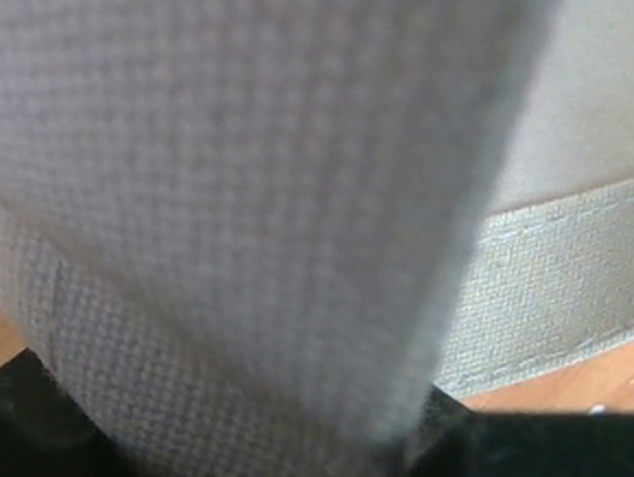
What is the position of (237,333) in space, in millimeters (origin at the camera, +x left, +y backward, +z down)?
(6, -63, 7)

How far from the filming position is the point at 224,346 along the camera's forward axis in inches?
2.54

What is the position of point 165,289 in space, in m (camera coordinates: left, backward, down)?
(0.012, -0.064, 0.004)

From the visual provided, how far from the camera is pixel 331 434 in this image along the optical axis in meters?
0.06

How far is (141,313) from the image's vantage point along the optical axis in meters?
0.07

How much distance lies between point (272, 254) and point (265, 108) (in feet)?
0.04

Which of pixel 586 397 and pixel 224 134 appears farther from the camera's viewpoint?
pixel 586 397

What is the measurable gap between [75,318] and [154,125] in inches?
0.95

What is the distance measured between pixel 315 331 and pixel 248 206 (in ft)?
0.03

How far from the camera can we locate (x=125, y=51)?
5.4 cm

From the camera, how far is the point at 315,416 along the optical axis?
0.206ft

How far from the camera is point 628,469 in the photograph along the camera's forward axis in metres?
0.04

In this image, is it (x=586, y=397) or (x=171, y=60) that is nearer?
(x=171, y=60)

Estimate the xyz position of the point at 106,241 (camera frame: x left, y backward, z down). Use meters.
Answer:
(0.016, -0.065, 0.000)

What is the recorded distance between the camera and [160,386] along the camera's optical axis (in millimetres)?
70

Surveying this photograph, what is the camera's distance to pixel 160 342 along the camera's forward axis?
2.74 inches

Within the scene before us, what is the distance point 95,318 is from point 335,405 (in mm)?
23

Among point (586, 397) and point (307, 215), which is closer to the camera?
point (307, 215)

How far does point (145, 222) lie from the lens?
6.1cm

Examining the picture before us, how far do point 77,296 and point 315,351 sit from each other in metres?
0.02
